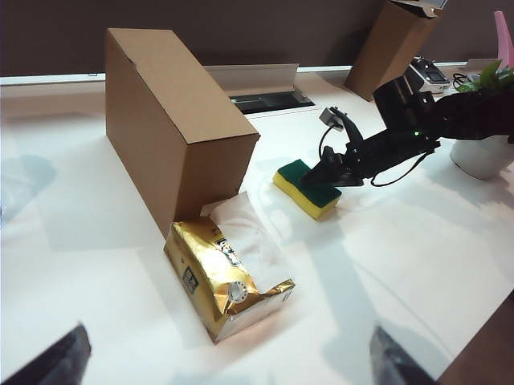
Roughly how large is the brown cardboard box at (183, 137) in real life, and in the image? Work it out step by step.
Physical size ≈ 25.5 cm
Edges: (123, 29), (219, 200)
Size in pixels = sqrt((219 - 123)^2 + (200 - 29)^2) = 196 px
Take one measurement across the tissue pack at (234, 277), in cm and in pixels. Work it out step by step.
Physical size ≈ 13.7 cm
Edges: (202, 217), (257, 320)
Size in pixels = sqrt((257 - 202)^2 + (320 - 217)^2) = 117 px
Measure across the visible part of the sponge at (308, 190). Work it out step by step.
Physical size ≈ 11.0 cm
Edges: (280, 168), (331, 208)
Size in pixels = sqrt((331 - 280)^2 + (208 - 168)^2) = 65 px
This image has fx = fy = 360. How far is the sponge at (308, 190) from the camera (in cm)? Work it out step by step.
Depth = focal length * physical size / size in pixels = 360 * 11.0 / 65 = 60.9 cm
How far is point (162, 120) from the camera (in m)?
0.393
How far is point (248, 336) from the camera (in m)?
0.424
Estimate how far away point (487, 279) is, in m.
0.641
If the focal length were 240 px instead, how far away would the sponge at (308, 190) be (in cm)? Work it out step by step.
Depth = focal length * physical size / size in pixels = 240 * 11.0 / 65 = 40.6 cm
